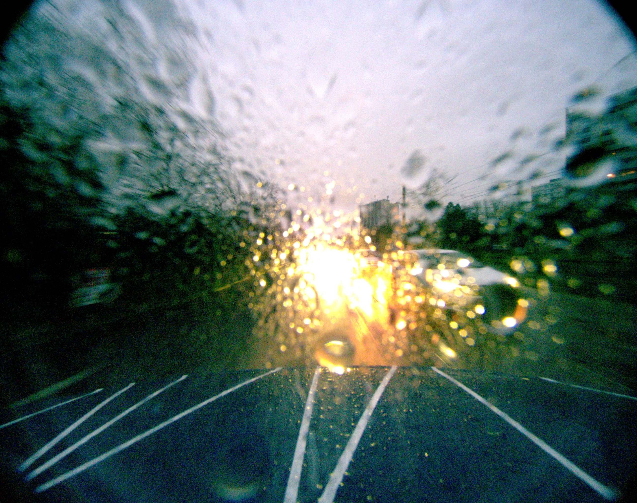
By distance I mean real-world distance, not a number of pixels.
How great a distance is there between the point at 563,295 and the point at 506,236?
48268 millimetres

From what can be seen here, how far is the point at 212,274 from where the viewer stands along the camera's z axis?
1476 cm

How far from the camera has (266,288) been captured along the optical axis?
10505mm

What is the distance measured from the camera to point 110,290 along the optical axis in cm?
568

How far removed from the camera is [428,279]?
19.1 ft

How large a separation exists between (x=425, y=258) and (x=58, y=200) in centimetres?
1534

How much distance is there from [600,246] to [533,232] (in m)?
10.3

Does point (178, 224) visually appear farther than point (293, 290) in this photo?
Yes

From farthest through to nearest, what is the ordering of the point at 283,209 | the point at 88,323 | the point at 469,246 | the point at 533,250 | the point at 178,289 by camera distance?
the point at 469,246 → the point at 533,250 → the point at 283,209 → the point at 178,289 → the point at 88,323

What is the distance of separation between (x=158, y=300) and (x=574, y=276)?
63.1 feet

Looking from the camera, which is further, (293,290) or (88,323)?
(293,290)

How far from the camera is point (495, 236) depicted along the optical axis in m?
47.8

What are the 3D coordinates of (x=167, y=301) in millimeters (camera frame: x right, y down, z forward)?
(-5101, 1611, 7507)

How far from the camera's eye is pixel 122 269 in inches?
398

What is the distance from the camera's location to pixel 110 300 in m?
5.65

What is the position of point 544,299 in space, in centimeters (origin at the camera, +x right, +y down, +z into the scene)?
(707, 142, 704)

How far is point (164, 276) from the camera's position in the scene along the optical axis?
11.7 m

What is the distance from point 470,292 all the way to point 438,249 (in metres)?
65.9

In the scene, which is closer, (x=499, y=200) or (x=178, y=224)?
(x=178, y=224)

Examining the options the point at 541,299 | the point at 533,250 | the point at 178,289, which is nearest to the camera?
the point at 541,299

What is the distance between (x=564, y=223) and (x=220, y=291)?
46.0m

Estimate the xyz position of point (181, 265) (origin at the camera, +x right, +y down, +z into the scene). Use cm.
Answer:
(-884, 71, 1427)

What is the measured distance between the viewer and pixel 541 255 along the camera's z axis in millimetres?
34148
